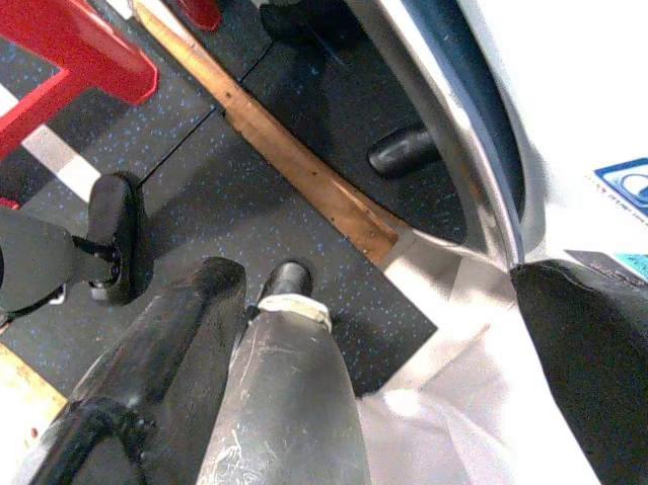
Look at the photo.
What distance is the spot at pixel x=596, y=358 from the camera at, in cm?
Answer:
Approximately 7 cm.
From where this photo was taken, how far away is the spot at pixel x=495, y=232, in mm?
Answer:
Close to 178 mm.
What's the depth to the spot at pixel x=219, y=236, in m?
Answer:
I'd say 0.62 m.
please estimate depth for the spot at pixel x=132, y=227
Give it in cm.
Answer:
Roughly 60 cm.
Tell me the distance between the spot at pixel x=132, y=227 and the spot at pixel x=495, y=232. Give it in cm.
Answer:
roughly 55 cm
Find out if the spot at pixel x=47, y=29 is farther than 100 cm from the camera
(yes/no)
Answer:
no
